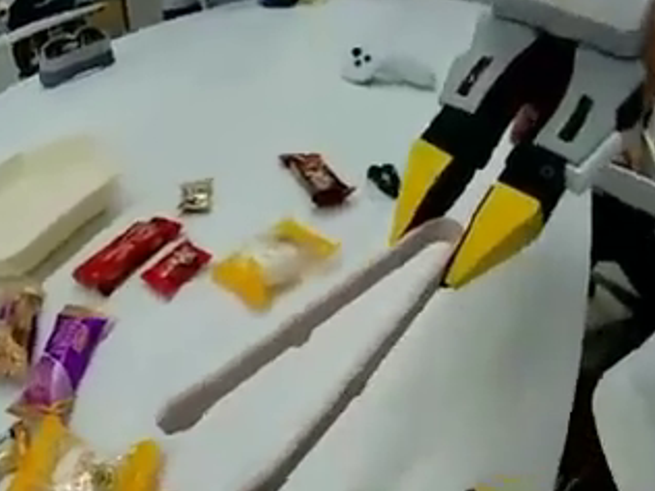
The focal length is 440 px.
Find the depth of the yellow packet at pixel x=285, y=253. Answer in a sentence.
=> The yellow packet at pixel x=285, y=253 sits 273 mm from the camera.
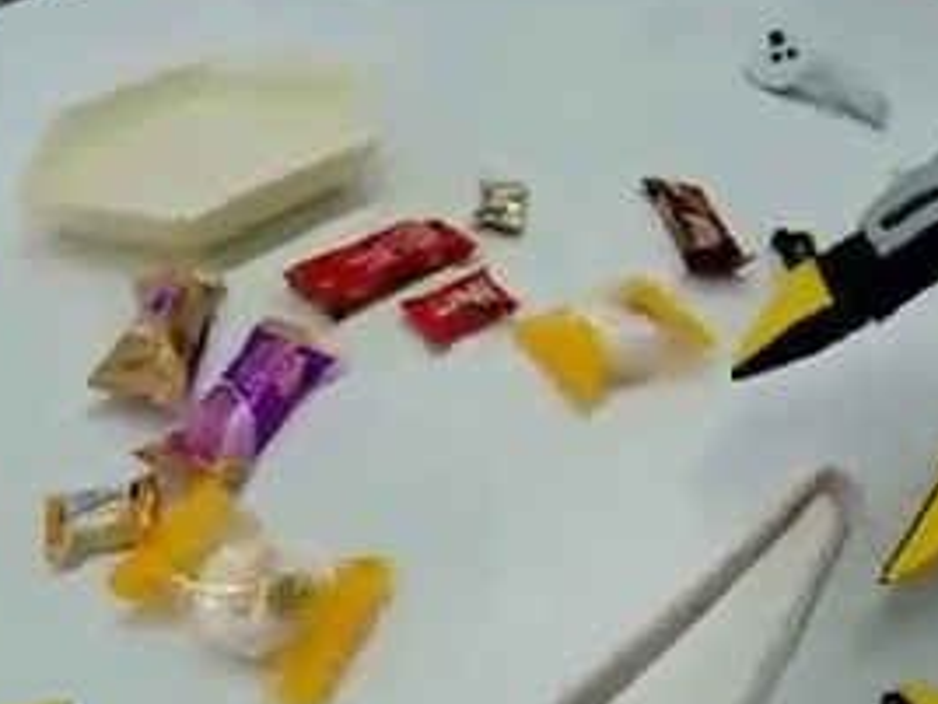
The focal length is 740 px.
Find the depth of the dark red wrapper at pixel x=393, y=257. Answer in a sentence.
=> The dark red wrapper at pixel x=393, y=257 sits 326 mm from the camera.
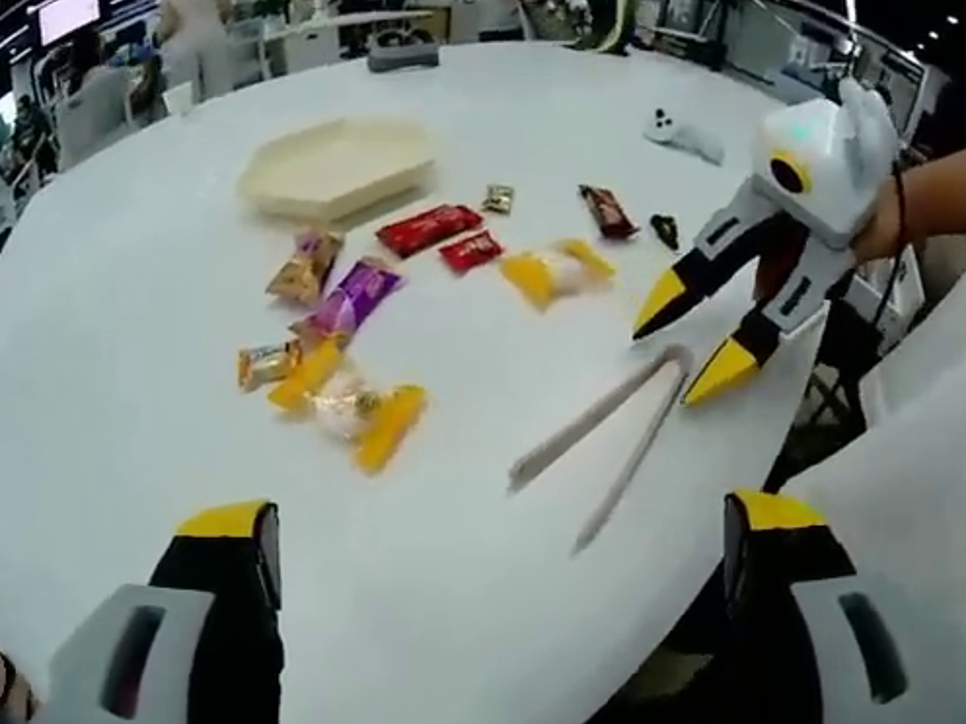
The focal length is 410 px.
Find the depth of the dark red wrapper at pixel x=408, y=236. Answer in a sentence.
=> The dark red wrapper at pixel x=408, y=236 sits 311 mm from the camera.
